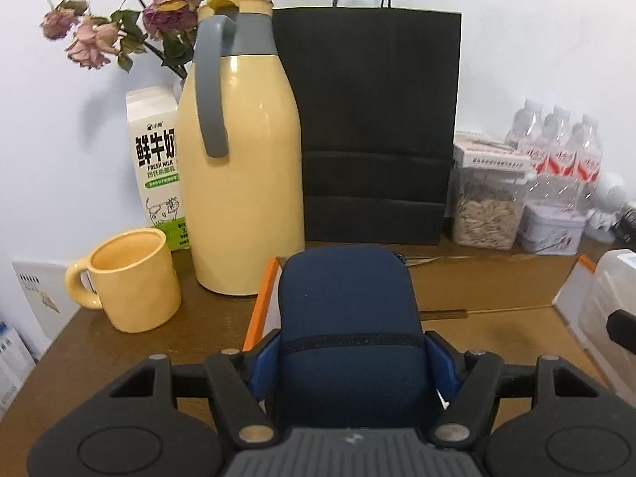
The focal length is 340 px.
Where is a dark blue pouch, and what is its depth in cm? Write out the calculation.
Position in the image: (348, 313)
Edges: (278, 338), (424, 335)
Apparent size = √((424 − 278)² + (338 − 335)²) = 146 px
True size ≈ 6.1 cm
Depth = focal length × true size / apparent size = 340 × 6.1 / 146 = 14.2 cm
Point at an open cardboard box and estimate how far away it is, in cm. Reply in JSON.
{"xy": [492, 295], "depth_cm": 32.7}
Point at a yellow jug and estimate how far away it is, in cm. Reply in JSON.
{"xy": [243, 179], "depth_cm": 29.4}
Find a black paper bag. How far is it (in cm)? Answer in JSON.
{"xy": [375, 134], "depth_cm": 41.2}
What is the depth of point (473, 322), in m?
0.323
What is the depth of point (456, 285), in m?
0.316
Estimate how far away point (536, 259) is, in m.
0.307
